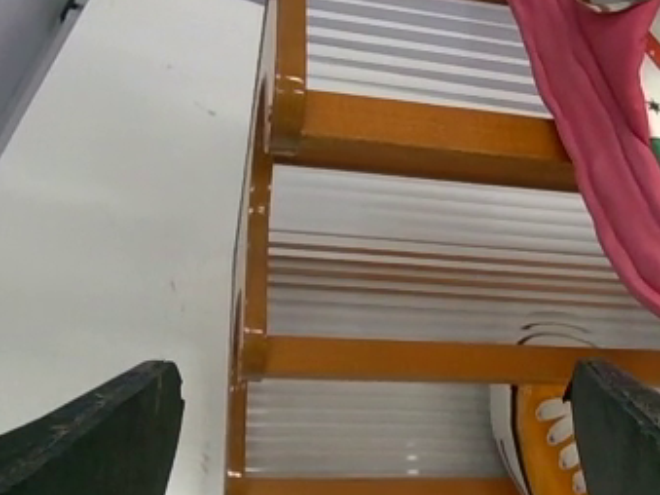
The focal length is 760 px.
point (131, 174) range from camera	60 cm
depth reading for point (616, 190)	26 cm
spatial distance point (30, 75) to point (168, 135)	14 cm
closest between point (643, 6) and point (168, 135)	point (643, 6)
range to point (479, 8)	33 cm
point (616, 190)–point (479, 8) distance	12 cm
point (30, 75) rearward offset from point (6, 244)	12 cm
